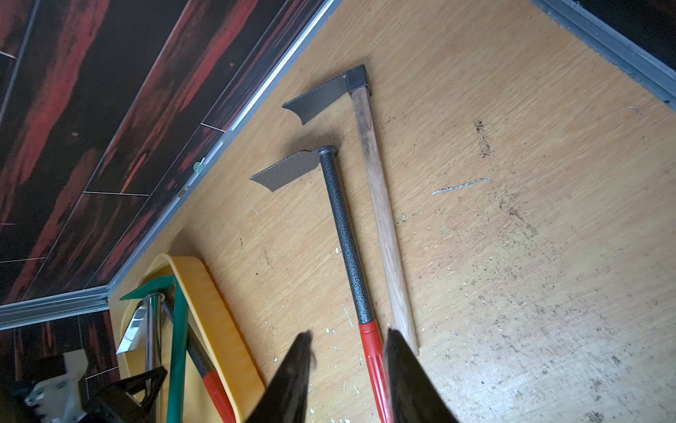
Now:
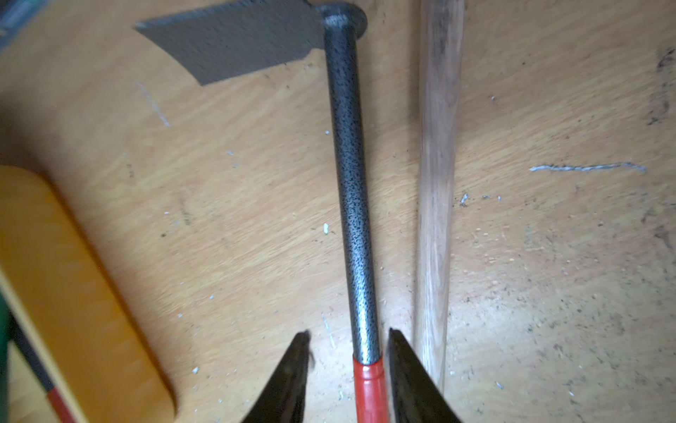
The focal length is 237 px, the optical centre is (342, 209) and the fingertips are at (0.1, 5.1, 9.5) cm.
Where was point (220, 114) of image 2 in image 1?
[281, 202]
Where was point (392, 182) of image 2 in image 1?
[366, 217]
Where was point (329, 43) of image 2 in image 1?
[321, 161]
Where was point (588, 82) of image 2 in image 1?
[446, 145]
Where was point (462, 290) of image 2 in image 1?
[415, 271]
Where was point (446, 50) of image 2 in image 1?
[370, 152]
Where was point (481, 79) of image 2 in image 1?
[397, 156]
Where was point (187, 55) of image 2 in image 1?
[266, 181]
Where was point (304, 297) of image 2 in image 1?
[331, 295]
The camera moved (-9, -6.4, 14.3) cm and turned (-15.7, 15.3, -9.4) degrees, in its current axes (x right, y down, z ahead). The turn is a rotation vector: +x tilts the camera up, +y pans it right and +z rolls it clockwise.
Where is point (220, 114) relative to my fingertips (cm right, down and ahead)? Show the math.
Match in image 1: (281, 202)
Lens distortion: small
Corrected for the turn = (281, 202) rotated by (15.7, -15.3, 9.4) degrees = (209, 112)
Disparity in x = 209 - 220 = -11 px
Pixels from centre = 209 - 342 = -133 px
Depth = (focal length * move right - pixels from centre * move ahead) / disparity = (237 * (-9) - (-133) * 14.3) / (-11) = (-2133 - (-1901.9)) / (-11) = -231.1 / (-11) = 21.0 cm
Right of the camera ≈ -10.9 cm
Down from the camera ≈ -7.9 cm
Offset = (right, down, depth) - fingertips = (-10.9, -7.9, 21.0) - (0.1, 5.1, 9.5) = (-11.0, -13.0, 11.5) cm
If I closed now, would that point be between the fingertips? no
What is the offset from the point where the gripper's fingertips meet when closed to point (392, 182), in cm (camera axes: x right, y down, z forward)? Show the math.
Match in image 1: (366, 217)
Lens distortion: small
Corrected for the turn = (366, 217) rotated by (15.7, -15.3, 9.4) degrees = (306, 149)
Disparity in x = 306 - 392 = -86 px
Pixels from centre = 306 - 342 = -36 px
Depth = (focal length * move right - pixels from centre * move ahead) / disparity = (237 * (-9) - (-36) * 14.3) / (-86) = (-2133 - (-514.8)) / (-86) = -1618.2 / (-86) = 18.8 cm
Right of the camera = (x - centre x) * depth / focal length = (392 - 342) * 18.8 / 237 = 4.0 cm
Down from the camera = (y - centre y) * depth / focal length = (182 - 209) * 18.8 / 237 = -2.1 cm
Offset = (right, down, depth) - fingertips = (4.0, -2.1, 18.8) - (0.1, 5.1, 9.5) = (3.9, -7.2, 9.3) cm
If I closed now, would that point be between the fingertips? no
